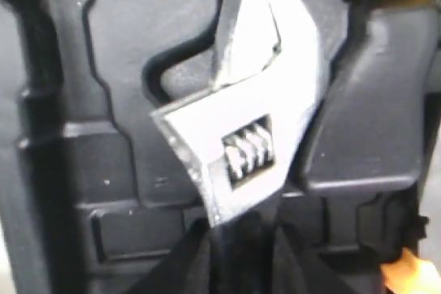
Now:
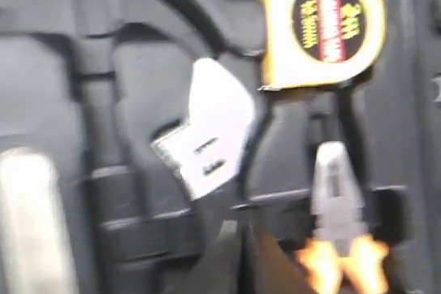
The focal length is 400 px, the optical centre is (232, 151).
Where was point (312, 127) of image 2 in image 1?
[435, 62]
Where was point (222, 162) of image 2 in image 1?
[267, 119]
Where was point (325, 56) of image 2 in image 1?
out of view
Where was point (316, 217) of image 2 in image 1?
[426, 220]
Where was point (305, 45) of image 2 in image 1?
out of view
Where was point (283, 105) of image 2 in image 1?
[390, 17]
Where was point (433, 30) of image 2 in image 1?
out of view
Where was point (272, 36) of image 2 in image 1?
out of view
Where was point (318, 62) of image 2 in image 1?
out of view
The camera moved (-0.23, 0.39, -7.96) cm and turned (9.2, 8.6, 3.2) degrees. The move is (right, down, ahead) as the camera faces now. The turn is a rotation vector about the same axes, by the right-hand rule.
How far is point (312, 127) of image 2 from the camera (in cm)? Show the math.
Match in image 1: (435, 62)
Lens distortion: small
Without the rotation = (435, 62) rotated by (-9.2, -8.6, -3.2) degrees = (358, 122)
Shift in x = 358 - 312 = 46 px
Pixels from centre = 358 - 232 = 126 px
Depth = (focal length · move right - pixels from centre · move ahead) / shift = (400 · (-0.23) - 126 · (-7.96)) / 46 = (-92 - (-1002.96)) / 46 = 910.96 / 46 = 19.8 cm
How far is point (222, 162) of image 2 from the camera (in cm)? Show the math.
Match in image 1: (267, 119)
Lens distortion: small
Without the rotation = (267, 119) rotated by (-9.2, -8.6, -3.2) degrees = (207, 183)
Shift in y = 183 - 162 = 21 px
Pixels from centre = 183 - 151 = 32 px
Depth = (focal length · move down - pixels from centre · move ahead) / shift = (400 · 0.39 - 32 · (-7.96)) / 21 = (156 - (-254.72)) / 21 = 410.72 / 21 = 19.6 cm
